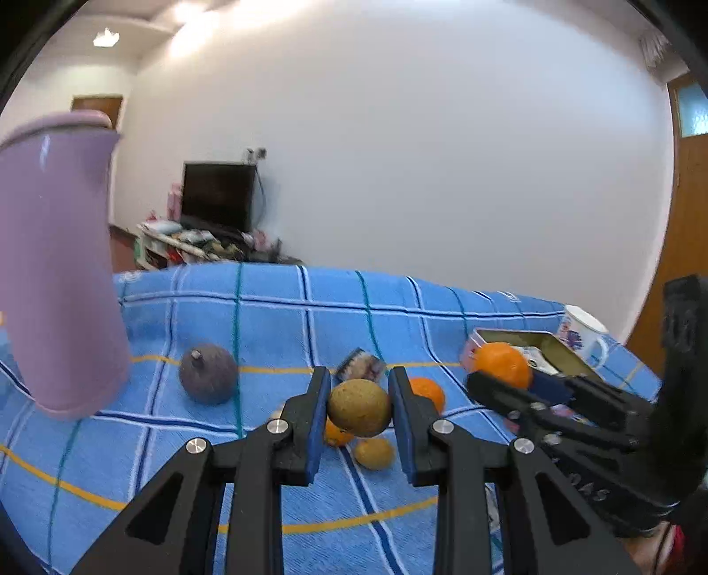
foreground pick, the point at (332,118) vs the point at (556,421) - The point at (556,421).
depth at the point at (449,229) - 127.4 centimetres.
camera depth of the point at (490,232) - 119.9 centimetres.
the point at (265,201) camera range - 159.5 centimetres.
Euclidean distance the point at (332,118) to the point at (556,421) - 164.6 centimetres.
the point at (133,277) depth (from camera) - 25.4 centimetres.
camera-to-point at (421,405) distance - 9.0 centimetres.
